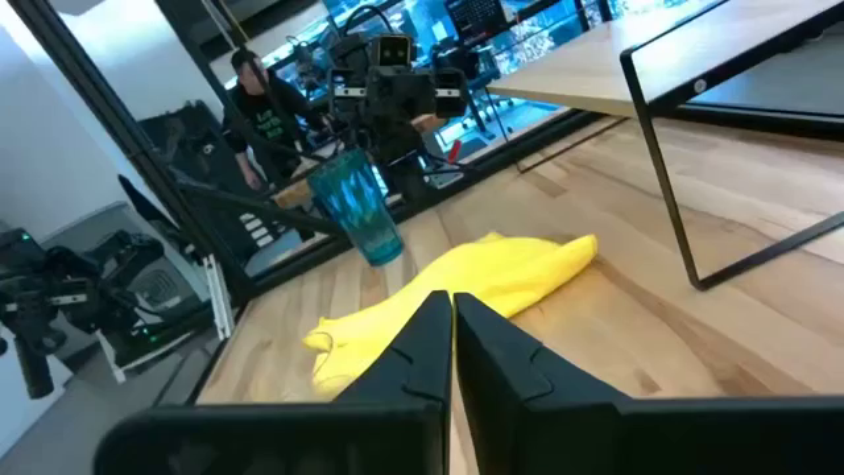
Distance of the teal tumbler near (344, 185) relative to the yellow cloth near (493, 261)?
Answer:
0.229 m
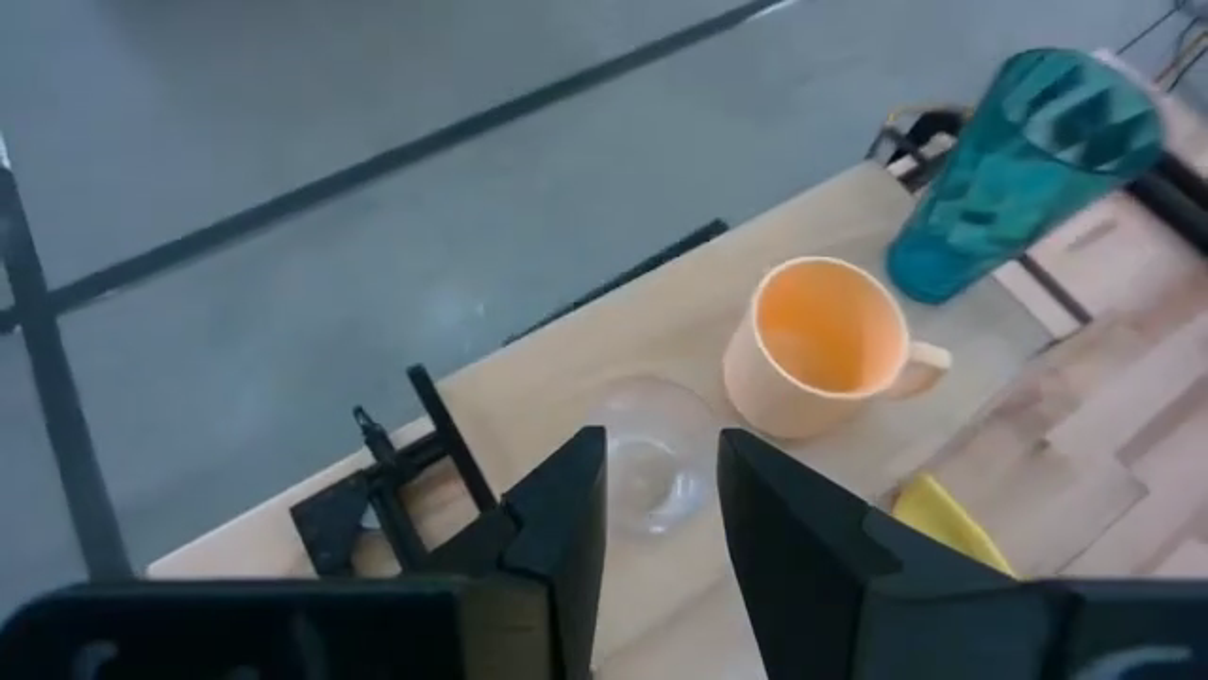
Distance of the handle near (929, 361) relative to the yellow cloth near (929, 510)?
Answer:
0.223 m
